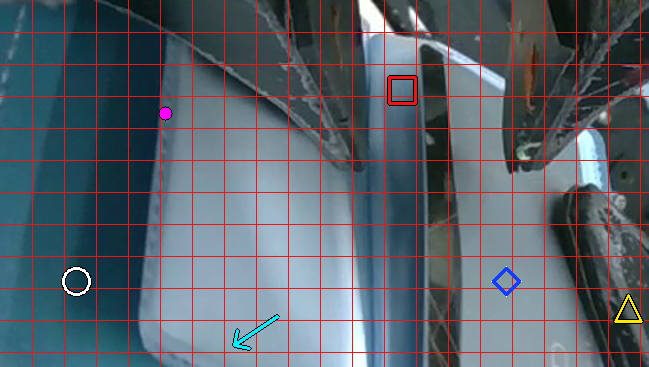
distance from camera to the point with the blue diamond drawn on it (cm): 14.7
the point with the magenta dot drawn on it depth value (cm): 11.3
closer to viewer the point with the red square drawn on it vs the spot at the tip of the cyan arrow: spot at the tip of the cyan arrow
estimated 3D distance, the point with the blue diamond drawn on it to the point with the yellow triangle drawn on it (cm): 3.2
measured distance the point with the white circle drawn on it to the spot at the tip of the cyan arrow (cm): 2.3
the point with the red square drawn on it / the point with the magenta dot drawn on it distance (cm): 5.8
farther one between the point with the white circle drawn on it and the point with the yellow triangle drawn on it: point with the yellow triangle drawn on it
